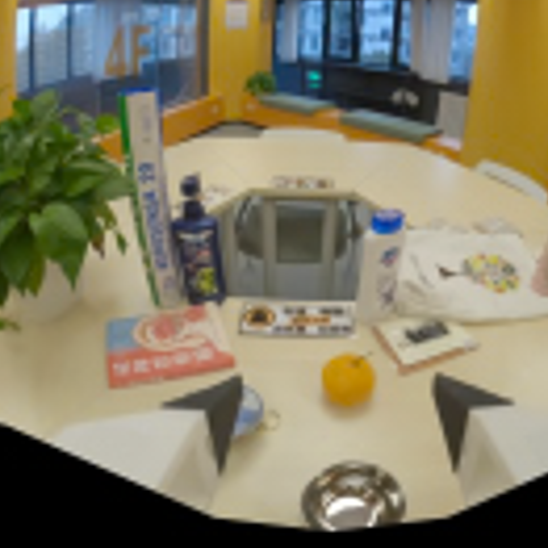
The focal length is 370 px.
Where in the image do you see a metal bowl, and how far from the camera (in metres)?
(353,495), 0.311 metres

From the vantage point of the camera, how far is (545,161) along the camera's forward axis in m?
2.19

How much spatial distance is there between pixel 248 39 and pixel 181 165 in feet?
13.04

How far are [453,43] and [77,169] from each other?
511.0 centimetres

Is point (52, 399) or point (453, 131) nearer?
point (52, 399)

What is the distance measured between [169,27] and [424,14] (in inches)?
136.01

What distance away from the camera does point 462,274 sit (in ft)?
2.31

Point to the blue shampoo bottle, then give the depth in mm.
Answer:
[198, 244], 592 mm

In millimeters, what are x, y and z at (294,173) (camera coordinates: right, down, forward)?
(68, -342, 1219)

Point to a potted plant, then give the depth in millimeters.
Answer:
(31,198), 444 millimeters

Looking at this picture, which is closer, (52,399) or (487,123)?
(52,399)

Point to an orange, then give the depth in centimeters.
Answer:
(349, 378), 45.6 centimeters

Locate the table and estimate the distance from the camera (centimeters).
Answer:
(533, 361), 48.9 centimeters

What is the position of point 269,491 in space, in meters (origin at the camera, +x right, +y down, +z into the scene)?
(-0.016, 0.264, 0.382)

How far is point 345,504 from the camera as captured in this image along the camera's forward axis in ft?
1.01

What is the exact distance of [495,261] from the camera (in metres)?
0.73

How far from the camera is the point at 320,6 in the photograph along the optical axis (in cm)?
485.7

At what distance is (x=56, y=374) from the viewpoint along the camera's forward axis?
0.51 m

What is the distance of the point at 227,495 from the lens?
376 mm

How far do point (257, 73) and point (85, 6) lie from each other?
266.3cm

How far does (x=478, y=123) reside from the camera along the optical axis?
2.45 meters

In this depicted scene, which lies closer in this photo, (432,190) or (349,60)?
(432,190)
